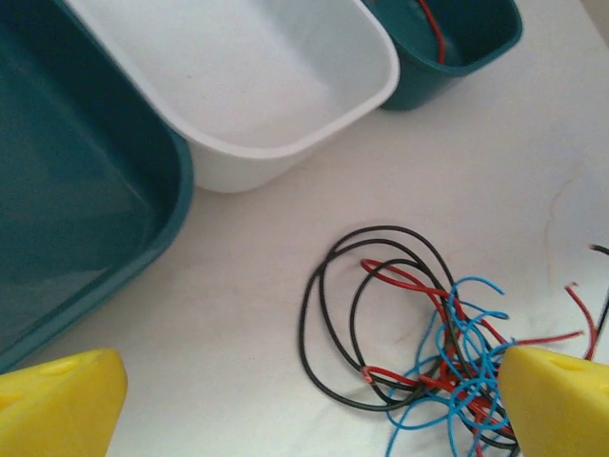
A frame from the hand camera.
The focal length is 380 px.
- the spot at (113, 319) camera range: 0.187 m
- the spot at (188, 356) depth value: 0.194 m
- the spot at (357, 143) z distance from camera: 0.286 m
- depth to the spot at (187, 136): 0.160 m
